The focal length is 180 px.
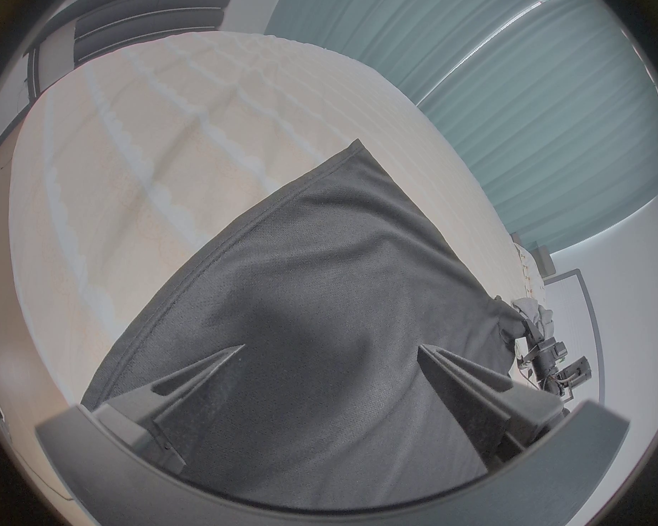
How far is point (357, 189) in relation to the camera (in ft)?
0.63

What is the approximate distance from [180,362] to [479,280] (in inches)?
18.61

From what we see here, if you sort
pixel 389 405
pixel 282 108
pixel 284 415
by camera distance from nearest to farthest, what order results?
pixel 284 415
pixel 389 405
pixel 282 108

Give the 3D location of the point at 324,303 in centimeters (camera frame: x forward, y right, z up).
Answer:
(13.5, -0.4, -3.0)

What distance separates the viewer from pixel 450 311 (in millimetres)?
218

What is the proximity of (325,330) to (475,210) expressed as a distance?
68.1 centimetres

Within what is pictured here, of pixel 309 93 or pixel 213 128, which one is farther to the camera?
pixel 309 93

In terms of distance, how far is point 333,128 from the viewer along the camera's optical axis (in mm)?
229

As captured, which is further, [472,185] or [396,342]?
[472,185]

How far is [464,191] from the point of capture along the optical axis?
20.72 inches

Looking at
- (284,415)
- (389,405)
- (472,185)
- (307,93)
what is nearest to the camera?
(284,415)

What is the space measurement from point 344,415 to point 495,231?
3.079 feet

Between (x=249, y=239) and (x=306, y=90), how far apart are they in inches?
11.98

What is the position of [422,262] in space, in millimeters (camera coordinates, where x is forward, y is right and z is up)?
(214, 115, 0)

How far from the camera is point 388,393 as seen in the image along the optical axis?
135 millimetres

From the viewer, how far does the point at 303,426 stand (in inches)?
3.84

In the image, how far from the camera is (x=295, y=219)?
14.6cm

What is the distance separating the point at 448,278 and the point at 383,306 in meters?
0.15

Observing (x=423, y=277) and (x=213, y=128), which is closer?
(x=213, y=128)

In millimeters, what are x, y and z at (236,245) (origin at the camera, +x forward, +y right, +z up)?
(117, -62, 12)

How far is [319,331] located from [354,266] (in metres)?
0.06

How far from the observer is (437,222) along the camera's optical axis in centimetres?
28.9

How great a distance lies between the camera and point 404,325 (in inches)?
6.58
